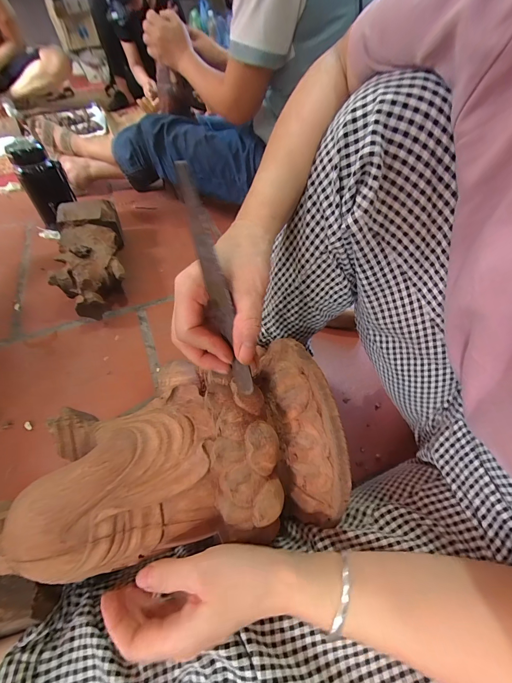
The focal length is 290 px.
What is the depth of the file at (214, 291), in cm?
22.4
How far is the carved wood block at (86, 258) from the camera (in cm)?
70.5
